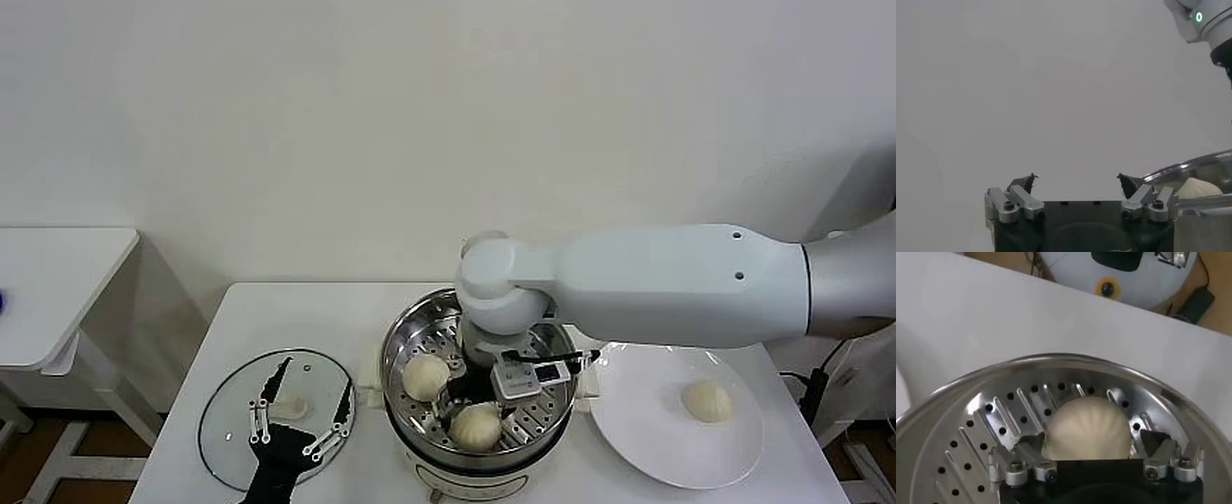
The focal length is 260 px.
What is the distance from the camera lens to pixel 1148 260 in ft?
2.75

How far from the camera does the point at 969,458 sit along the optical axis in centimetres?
25.3

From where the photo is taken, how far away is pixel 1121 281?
83.8cm

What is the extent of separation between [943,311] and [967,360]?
7.6cm

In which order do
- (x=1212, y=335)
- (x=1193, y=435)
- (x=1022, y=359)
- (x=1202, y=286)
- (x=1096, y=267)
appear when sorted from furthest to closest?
1. (x=1202, y=286)
2. (x=1096, y=267)
3. (x=1212, y=335)
4. (x=1193, y=435)
5. (x=1022, y=359)

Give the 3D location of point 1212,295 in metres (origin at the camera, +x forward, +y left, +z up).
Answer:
(0.983, -0.591, 0.330)

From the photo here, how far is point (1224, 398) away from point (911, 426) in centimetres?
41.1

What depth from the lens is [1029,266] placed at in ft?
3.63

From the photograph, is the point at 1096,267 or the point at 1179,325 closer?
the point at 1179,325

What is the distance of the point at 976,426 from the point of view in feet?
0.82

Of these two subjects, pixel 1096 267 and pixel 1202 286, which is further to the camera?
pixel 1202 286

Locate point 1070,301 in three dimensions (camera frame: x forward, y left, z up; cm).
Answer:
(38.2, -1.0, 11.2)

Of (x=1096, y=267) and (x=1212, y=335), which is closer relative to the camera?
(x=1212, y=335)

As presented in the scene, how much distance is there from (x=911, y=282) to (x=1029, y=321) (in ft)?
0.56

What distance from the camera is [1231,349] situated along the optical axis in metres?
0.38

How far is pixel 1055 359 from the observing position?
0.571 ft

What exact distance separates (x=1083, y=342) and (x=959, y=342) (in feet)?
0.59

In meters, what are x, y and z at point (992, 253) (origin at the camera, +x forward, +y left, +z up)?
(1.108, 0.293, 0.516)

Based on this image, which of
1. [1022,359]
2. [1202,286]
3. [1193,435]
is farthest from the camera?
[1202,286]

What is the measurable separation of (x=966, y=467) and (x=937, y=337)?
21.4cm

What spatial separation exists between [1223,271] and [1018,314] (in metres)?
1.07

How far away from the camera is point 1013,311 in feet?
1.26

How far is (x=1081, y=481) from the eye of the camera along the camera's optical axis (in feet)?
0.47
